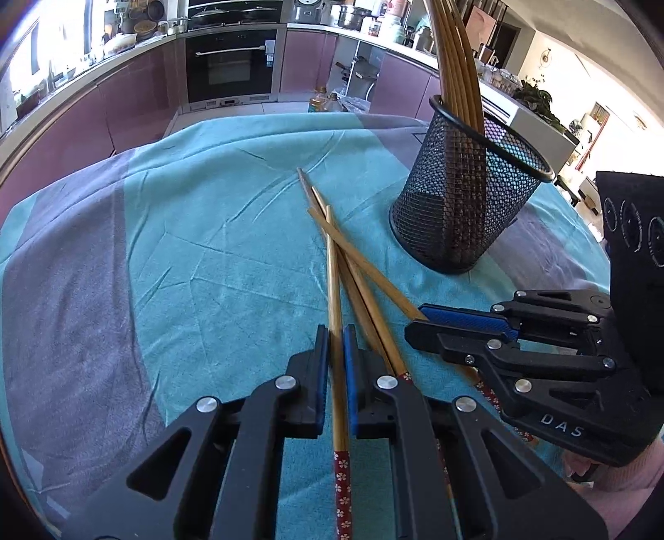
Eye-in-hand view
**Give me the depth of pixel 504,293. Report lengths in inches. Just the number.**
6.5

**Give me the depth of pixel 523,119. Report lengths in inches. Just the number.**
19.2

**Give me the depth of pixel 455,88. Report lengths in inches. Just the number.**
4.6

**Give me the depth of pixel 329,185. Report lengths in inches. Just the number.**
7.6

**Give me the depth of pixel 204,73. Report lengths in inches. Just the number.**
55.2

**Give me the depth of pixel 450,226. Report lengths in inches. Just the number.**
5.6

